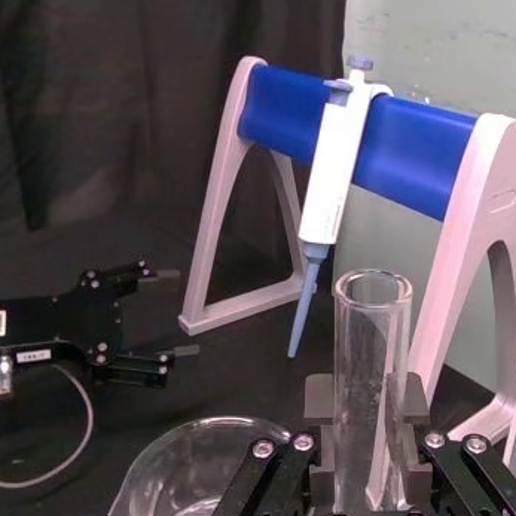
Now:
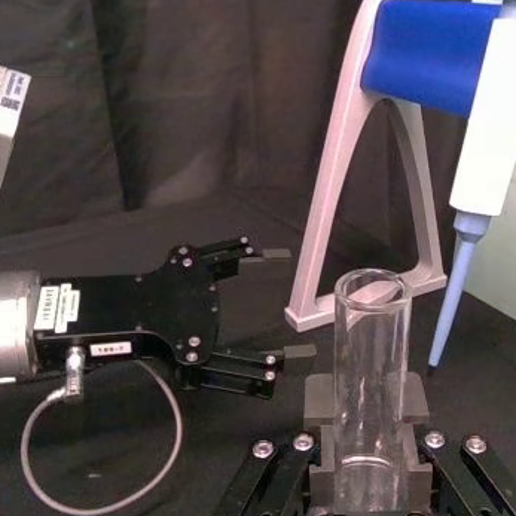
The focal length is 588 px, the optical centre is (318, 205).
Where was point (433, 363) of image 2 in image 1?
[291, 355]
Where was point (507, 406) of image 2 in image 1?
hidden
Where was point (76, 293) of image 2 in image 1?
[3, 313]
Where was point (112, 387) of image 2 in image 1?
[32, 386]
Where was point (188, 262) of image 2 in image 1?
[95, 284]
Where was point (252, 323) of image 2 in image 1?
[150, 329]
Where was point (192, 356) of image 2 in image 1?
[101, 358]
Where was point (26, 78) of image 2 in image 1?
out of view
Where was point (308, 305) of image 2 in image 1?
[198, 313]
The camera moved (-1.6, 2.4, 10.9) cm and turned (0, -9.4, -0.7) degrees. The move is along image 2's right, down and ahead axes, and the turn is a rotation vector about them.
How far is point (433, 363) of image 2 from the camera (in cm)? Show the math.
Same point in image 1: (291, 355)
Lens distortion: small
With the camera's turn undone = (291, 355) rotated by (0, 9.4, 0.7) degrees = (386, 356)
Disparity in x = 386 − 433 = -47 px
Pixels from centre = 386 − 318 = 68 px
Depth = (focal length × move right − pixels from centre × move ahead) ÷ disparity = (588 × (-1.6) − 68 × 10.9) ÷ (-47) = (-940.8 − 741.2) ÷ (-47) = -1682 ÷ (-47) = 35.8 cm
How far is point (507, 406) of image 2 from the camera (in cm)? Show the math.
Same point in image 1: hidden, so can't triangulate
Estimated depth ≈ 42.9 cm
